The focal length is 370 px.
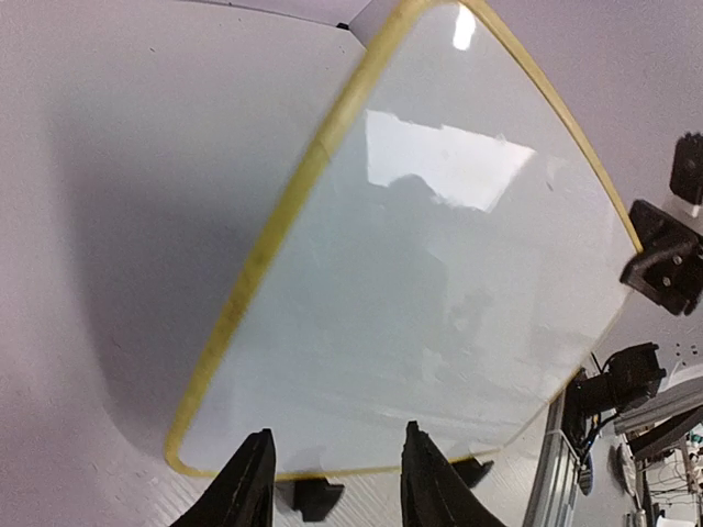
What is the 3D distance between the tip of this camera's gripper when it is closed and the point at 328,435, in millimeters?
83

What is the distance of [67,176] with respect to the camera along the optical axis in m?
0.181

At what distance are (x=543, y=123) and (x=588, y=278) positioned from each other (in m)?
0.120

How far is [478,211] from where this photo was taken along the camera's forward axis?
13.0cm

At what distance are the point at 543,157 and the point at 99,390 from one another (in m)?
0.224

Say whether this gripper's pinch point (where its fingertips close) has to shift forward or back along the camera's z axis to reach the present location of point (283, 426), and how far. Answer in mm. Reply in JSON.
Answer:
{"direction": "forward", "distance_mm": 58}

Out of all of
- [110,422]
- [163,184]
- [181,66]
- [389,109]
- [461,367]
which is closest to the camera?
[389,109]

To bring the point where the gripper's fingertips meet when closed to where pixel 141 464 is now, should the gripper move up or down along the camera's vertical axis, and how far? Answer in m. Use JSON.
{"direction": "down", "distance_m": 0.049}

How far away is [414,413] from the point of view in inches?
7.41

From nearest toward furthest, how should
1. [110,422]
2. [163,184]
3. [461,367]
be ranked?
[110,422] → [461,367] → [163,184]

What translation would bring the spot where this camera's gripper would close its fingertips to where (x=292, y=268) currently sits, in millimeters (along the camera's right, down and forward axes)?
(-15, -48, 17)

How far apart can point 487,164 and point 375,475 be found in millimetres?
213

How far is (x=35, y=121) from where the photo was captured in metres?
0.176

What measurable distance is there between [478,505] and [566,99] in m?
0.658

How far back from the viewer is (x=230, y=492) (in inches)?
2.45

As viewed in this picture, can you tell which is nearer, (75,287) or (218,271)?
(75,287)

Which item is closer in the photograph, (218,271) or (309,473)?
(309,473)

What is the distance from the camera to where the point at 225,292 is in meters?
0.224

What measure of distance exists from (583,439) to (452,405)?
440 mm

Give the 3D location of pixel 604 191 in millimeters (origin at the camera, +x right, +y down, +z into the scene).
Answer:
(136, -34, 158)

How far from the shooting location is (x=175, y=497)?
14.5 cm

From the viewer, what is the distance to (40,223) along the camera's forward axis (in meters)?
0.159

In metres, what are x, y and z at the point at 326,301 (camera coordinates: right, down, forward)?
(-0.005, 0.015, 0.123)

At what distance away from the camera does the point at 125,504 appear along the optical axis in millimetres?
128

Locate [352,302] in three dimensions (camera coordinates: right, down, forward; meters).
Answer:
(0.003, 0.016, 0.127)

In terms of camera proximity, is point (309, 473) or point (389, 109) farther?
point (309, 473)
